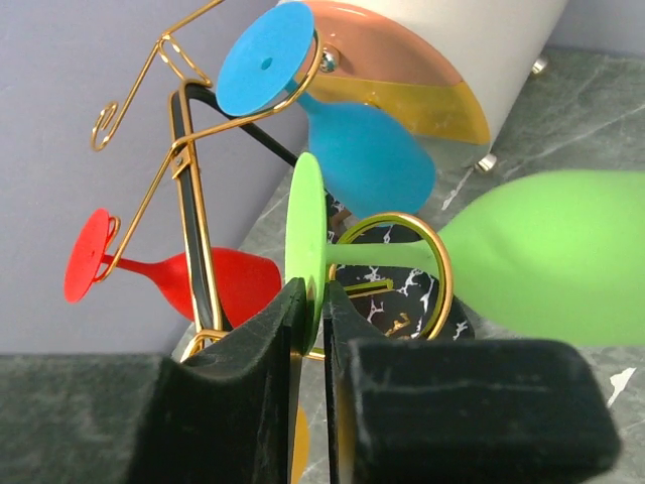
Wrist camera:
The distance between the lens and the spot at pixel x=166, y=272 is 34 centimeters.
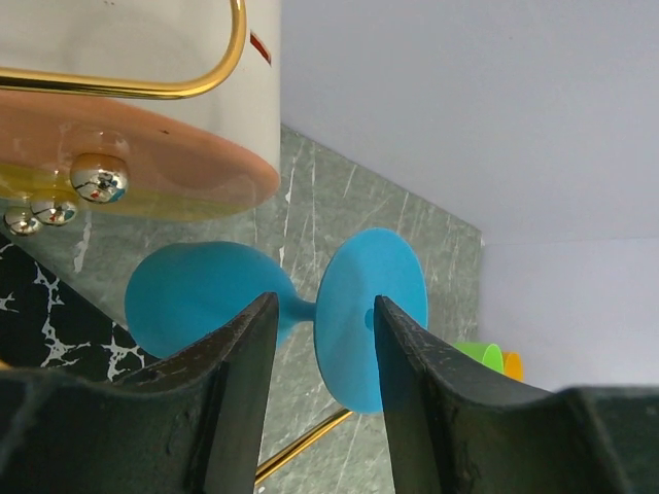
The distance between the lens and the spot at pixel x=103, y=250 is 36 centimeters.
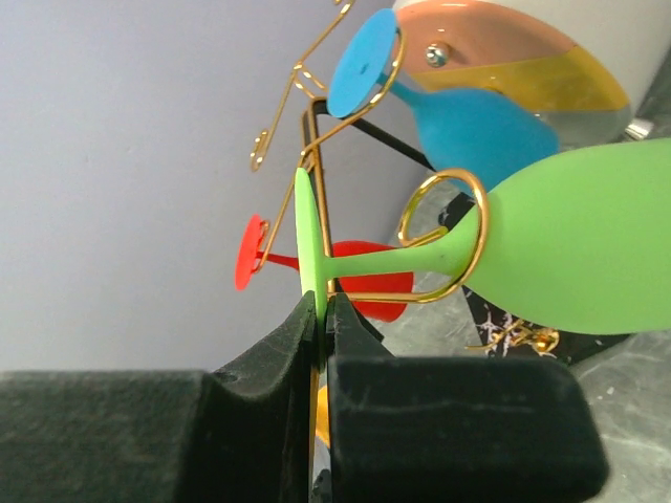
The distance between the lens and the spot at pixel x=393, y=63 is 26 centimeters.
